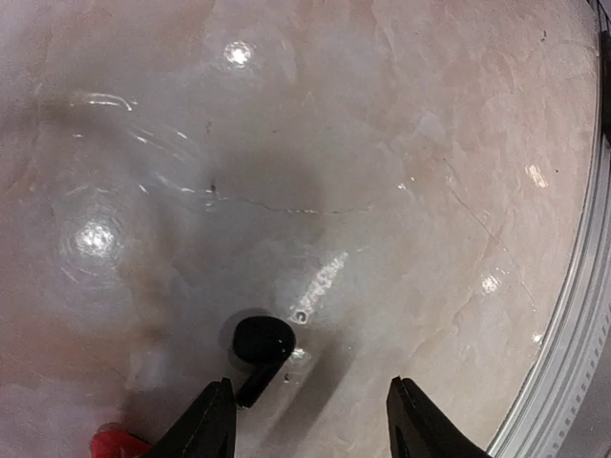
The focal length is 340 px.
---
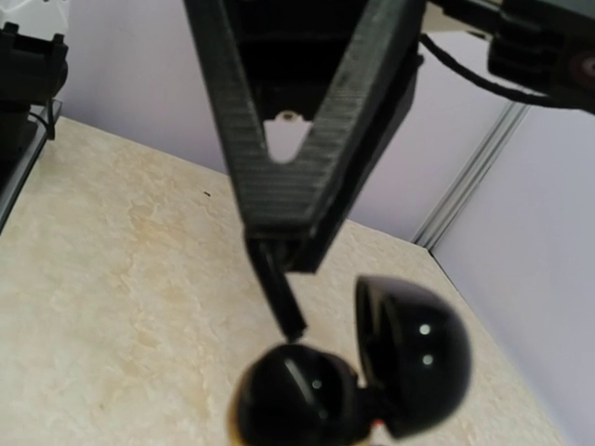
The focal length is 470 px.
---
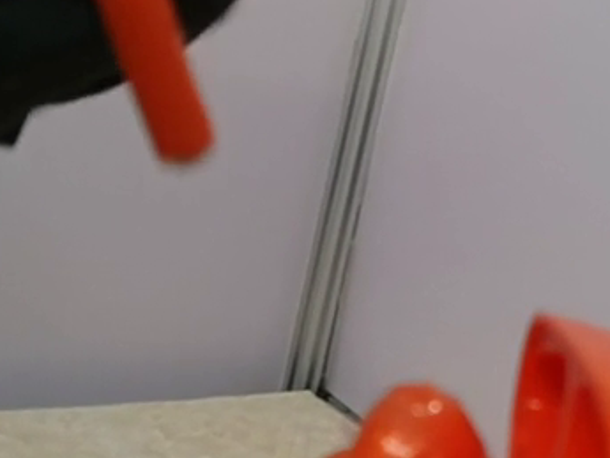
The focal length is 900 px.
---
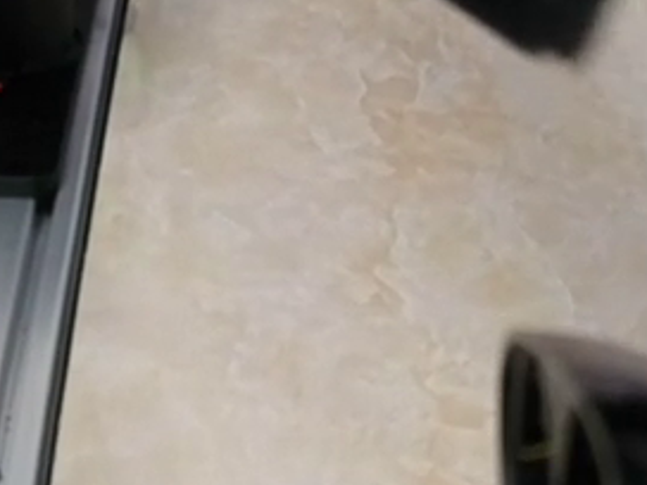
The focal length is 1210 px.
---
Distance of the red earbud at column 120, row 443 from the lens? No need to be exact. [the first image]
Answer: 3 inches.
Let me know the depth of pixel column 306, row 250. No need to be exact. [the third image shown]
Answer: 39 inches.
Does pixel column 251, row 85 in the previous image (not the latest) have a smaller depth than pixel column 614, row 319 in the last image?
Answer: No.
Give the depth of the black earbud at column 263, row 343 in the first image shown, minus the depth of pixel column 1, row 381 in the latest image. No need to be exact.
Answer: -13 inches.
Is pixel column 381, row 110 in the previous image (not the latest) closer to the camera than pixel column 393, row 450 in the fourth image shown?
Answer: No.
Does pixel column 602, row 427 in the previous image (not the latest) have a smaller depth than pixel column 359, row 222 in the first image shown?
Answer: Yes.
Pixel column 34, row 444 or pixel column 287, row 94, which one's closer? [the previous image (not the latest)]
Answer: Pixel column 34, row 444.
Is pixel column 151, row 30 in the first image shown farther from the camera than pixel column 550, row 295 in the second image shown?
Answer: No.
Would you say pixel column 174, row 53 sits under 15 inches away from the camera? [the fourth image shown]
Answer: No.
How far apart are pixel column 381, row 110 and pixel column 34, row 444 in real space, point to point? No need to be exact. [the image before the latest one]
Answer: 19 inches.
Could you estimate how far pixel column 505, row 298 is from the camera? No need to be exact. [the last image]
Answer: 19 inches.
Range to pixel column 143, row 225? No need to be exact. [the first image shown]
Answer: 4 inches.
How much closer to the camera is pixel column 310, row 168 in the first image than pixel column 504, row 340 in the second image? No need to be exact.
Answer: 25 inches.
